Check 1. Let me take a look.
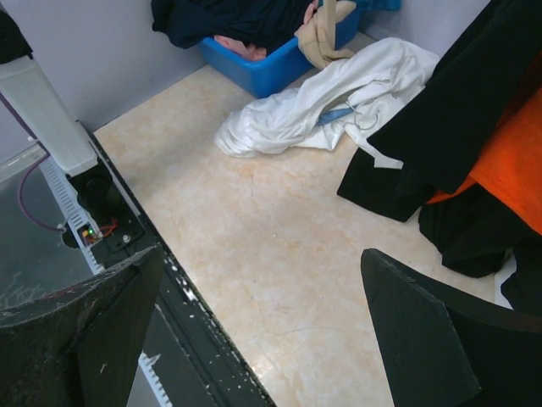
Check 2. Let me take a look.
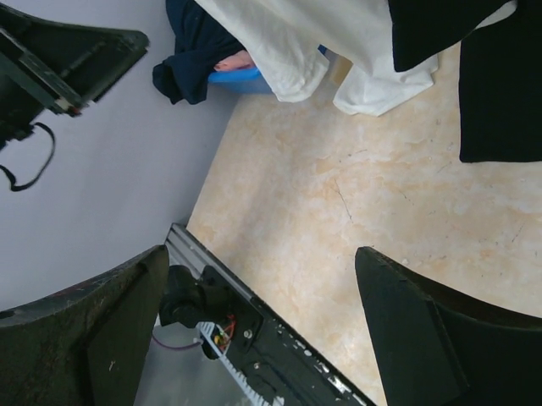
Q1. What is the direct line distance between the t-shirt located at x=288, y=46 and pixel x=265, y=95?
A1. approximately 36.3 centimeters

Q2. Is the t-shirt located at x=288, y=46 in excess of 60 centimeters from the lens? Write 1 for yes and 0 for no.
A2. 0

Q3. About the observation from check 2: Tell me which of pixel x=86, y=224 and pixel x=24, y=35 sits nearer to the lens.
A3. pixel x=24, y=35

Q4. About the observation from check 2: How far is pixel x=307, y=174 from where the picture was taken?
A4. approximately 55.2 centimeters

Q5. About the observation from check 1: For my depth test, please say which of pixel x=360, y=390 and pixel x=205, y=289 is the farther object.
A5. pixel x=205, y=289

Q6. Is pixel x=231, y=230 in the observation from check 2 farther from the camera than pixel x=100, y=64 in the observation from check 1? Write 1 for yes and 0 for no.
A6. 0

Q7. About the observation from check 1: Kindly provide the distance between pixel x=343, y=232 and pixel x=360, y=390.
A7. approximately 24.9 centimeters

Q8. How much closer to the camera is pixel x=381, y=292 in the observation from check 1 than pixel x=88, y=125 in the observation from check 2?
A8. 54.3 centimeters

